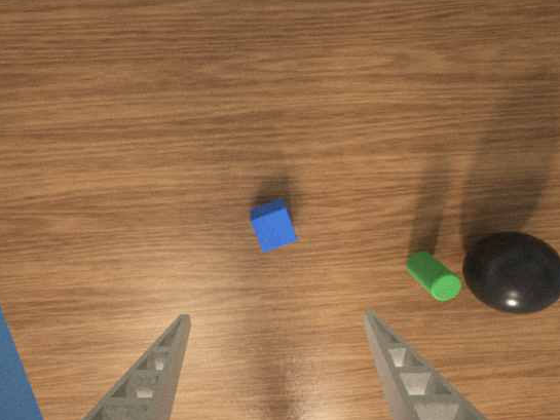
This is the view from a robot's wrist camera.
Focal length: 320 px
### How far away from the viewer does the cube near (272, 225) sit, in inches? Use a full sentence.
The cube near (272, 225) has a depth from the camera of 9.5 in.

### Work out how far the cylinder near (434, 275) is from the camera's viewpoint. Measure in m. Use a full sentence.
The cylinder near (434, 275) appears at a camera distance of 0.258 m.

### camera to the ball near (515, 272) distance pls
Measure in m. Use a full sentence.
Measured from the camera, the ball near (515, 272) is 0.241 m away.

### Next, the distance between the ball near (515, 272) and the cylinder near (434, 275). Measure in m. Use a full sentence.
distance from the ball near (515, 272) to the cylinder near (434, 275) is roughly 0.053 m

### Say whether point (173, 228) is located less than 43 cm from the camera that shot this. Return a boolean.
True

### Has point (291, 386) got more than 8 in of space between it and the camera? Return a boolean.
True

